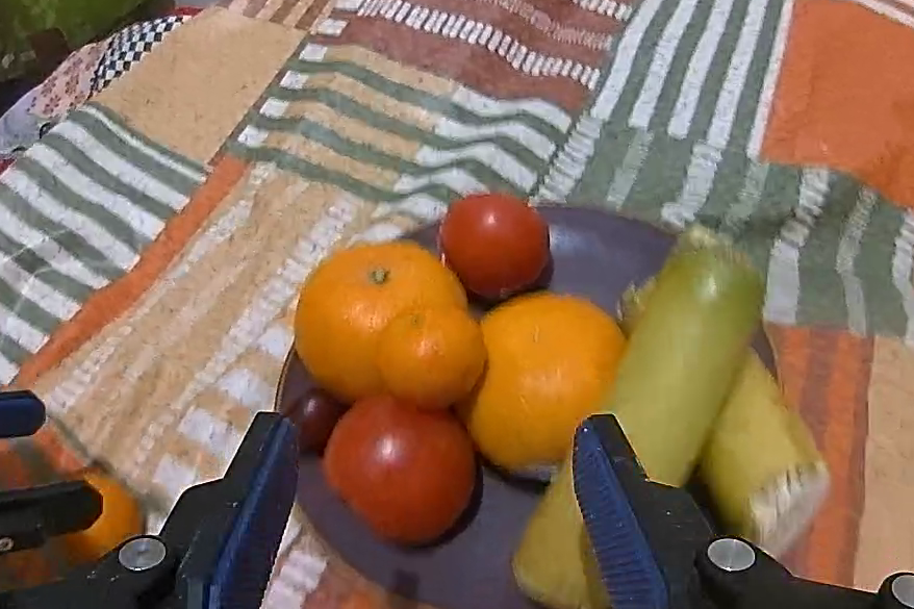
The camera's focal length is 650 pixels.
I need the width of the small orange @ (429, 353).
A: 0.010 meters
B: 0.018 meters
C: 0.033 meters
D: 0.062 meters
C
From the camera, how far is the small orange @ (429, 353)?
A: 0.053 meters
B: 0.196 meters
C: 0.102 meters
B
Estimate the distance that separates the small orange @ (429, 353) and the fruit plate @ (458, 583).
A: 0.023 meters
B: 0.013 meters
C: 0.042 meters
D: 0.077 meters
D
